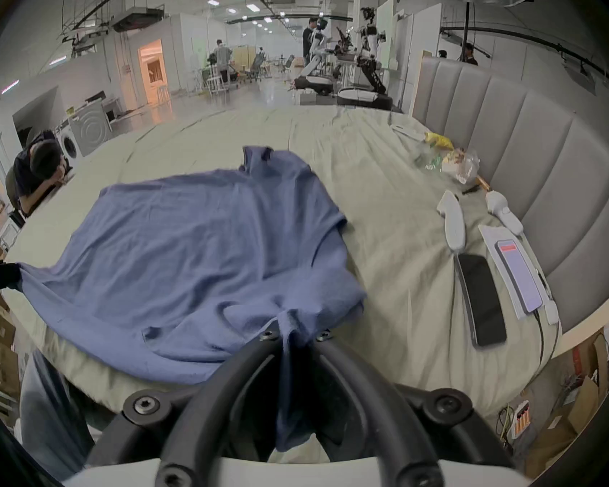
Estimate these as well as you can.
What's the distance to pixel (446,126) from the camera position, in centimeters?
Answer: 59.2 cm
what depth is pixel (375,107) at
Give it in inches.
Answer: 81.2 in
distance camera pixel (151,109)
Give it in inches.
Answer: 149.3 in
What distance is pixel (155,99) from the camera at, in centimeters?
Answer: 439.9 cm
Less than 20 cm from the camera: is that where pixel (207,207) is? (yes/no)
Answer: no
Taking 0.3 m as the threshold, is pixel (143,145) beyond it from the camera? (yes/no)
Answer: yes
